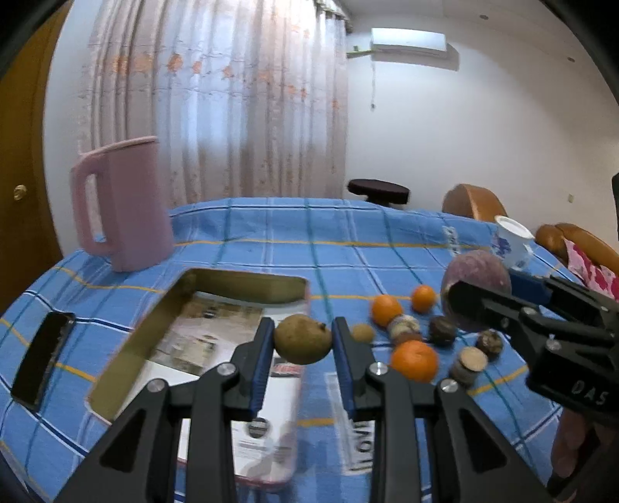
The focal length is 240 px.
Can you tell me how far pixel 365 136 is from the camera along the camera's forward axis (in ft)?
7.420

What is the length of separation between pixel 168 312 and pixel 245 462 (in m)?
0.171

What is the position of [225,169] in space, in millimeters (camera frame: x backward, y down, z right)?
(-1172, -519, -423)

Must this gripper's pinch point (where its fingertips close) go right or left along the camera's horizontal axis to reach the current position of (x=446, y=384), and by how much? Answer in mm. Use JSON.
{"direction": "right", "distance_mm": 50}

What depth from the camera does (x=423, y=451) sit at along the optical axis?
0.115 metres

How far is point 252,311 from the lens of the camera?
0.262 metres

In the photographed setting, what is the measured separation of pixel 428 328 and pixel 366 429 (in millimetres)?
131

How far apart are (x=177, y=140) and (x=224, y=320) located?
0.979m

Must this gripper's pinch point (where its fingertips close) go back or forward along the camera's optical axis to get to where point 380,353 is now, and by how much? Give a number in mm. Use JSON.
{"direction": "forward", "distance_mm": 84}

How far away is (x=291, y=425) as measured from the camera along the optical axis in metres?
0.149

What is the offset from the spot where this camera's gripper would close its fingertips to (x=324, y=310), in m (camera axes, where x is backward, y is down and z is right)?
(-0.141, 0.019, 0.026)

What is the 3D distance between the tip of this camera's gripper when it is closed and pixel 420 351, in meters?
0.118

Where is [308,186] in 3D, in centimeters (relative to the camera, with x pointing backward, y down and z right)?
(-203.6, -69.9, 5.4)

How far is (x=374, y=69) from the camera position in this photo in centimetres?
183.5

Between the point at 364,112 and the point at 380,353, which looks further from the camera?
the point at 364,112

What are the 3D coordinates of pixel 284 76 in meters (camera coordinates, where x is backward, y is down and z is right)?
(-1.246, -1.298, -0.123)

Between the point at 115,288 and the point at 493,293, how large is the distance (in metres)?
0.420

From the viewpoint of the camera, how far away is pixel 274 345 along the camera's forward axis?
0.364 feet

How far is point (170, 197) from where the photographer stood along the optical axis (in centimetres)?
92.7

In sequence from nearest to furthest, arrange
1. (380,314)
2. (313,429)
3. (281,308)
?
(313,429) → (380,314) → (281,308)

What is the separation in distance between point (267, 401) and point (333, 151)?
2.410 m

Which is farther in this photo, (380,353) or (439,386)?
(380,353)

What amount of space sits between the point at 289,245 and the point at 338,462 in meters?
0.342

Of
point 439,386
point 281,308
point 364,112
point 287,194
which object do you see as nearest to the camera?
point 439,386

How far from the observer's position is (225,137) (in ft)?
3.604

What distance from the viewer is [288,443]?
0.445ft

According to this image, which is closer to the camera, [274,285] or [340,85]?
[274,285]
